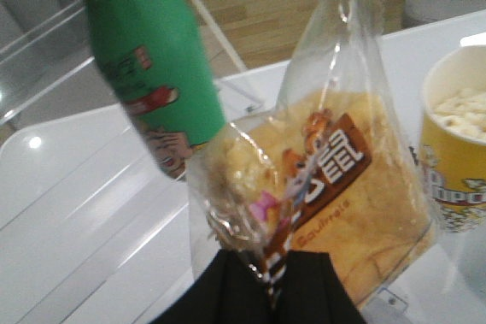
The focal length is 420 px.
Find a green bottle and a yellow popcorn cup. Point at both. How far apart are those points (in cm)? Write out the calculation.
Green bottle: pixel (147, 46), depth ≈ 23.5 cm
Yellow popcorn cup: pixel (471, 173), depth ≈ 36.8 cm
Offset in the image plane ≈ 25.2 cm
Depth offset = 36.8 - 23.5 = 13.3 cm
Total distance = sqrt(offset in the image plane^2 + depth offset^2) = sqrt(25.2^2 + 13.3^2) = 28.5 cm
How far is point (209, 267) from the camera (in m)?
0.107
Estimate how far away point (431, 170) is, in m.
0.401
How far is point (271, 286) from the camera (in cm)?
10.6
